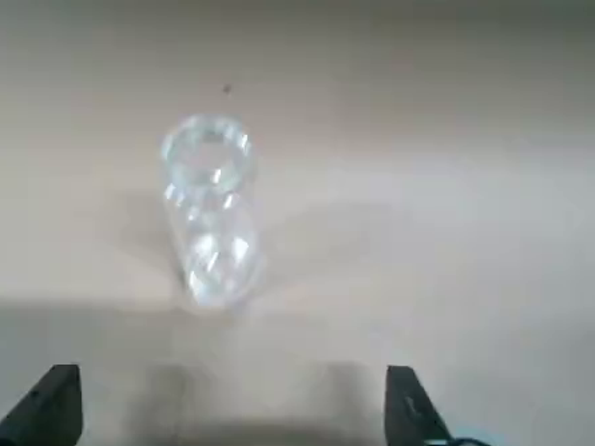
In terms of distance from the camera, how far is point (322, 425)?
0.167 metres

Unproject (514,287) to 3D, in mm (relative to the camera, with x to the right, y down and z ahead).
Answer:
(79, 24, 196)

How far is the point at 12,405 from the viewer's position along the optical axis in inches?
6.48

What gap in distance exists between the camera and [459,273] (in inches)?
7.78

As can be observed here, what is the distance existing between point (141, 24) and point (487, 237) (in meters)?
0.198

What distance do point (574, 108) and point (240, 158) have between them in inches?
6.26

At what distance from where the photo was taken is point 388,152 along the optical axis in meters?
0.226

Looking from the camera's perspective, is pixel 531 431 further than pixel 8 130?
No

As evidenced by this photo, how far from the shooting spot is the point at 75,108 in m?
0.231

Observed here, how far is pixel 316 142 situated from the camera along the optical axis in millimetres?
227

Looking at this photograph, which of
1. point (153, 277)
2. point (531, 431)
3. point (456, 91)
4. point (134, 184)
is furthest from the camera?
point (456, 91)

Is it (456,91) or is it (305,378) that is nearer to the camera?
(305,378)

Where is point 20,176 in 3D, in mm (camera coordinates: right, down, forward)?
(-117, -19, 211)

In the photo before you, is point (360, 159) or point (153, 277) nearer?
point (153, 277)

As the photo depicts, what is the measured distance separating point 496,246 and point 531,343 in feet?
0.126

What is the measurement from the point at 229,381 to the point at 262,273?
0.041 metres

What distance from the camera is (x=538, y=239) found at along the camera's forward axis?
20.7cm

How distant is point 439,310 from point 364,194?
0.055 m

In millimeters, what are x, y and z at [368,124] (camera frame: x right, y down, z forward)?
(31, -44, 233)

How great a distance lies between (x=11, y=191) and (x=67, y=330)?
0.069m

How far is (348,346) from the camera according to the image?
0.181 meters

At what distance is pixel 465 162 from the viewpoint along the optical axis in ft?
0.738

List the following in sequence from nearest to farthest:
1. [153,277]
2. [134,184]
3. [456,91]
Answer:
[153,277], [134,184], [456,91]
